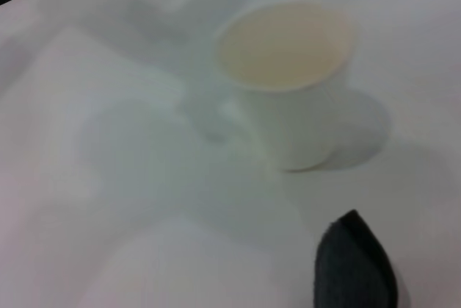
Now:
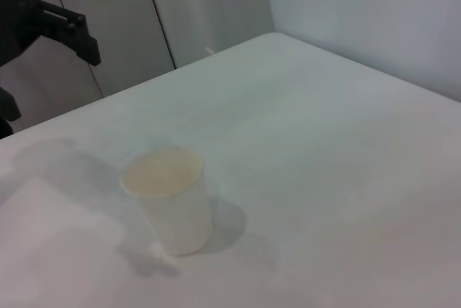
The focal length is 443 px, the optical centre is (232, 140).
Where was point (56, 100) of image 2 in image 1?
out of view
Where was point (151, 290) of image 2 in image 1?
[256, 223]
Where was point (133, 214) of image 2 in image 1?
[211, 105]
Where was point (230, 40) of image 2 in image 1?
out of view
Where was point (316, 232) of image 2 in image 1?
out of view
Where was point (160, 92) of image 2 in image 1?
out of view
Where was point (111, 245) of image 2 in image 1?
[186, 150]
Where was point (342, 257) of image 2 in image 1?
out of view
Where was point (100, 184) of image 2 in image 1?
[157, 60]
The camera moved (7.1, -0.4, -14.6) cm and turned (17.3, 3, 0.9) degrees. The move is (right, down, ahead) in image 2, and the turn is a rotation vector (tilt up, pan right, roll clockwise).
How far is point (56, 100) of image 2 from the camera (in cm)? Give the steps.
In image 1: out of view, so can't triangulate
Depth by eye ≈ 144.8 cm
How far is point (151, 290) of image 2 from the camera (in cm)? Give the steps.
In image 1: (256, 223)
Lens distortion: small
Without the rotation = (256, 223) rotated by (-17.3, -3, -0.9) degrees = (237, 374)
Shift in x = 237 − 151 = 86 px
Pixels from centre = 237 − 232 = 5 px
Depth = (focal length × move right − pixels from centre × move ahead) ÷ shift = (443 × 7.1 − 5 × (-14.6)) ÷ 86 = (3145.3 − (-73)) ÷ 86 = 3218.3 ÷ 86 = 37.4 cm
